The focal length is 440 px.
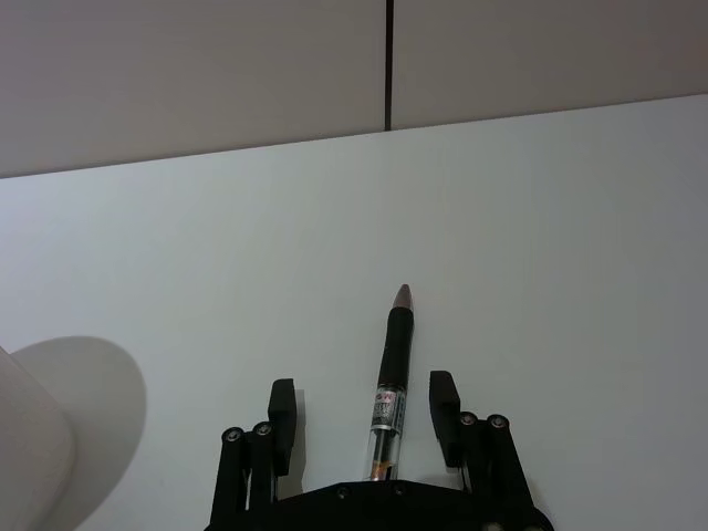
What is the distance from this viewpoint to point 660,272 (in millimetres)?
221

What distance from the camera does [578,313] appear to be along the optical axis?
209mm

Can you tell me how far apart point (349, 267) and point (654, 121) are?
0.234 m

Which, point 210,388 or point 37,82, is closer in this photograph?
point 210,388

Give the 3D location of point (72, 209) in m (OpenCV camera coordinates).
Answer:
(-0.175, -0.035, 0.271)

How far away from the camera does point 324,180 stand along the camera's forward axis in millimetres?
270

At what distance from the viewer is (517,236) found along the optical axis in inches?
9.44

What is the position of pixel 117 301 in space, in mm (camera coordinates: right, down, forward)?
(-121, 18, 225)

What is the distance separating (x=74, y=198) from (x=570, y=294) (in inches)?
11.74

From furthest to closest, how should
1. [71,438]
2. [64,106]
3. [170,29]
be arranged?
[64,106]
[170,29]
[71,438]

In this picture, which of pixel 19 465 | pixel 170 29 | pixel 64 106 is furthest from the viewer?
pixel 64 106

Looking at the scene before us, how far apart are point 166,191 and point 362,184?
4.89 inches

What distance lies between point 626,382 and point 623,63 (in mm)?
208

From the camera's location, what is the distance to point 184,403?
19.2 centimetres

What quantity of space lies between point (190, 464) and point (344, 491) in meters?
0.095

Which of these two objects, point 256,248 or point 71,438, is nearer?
point 71,438

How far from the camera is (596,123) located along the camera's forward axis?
0.951 ft

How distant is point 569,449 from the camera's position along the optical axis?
0.171 m

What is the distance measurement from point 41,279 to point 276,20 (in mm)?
191

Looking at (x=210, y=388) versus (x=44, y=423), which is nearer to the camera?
(x=44, y=423)

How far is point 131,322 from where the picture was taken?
8.53 inches

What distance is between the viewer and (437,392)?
0.515 feet

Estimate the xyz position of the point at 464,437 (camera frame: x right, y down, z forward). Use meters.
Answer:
(0.036, 0.055, 0.140)
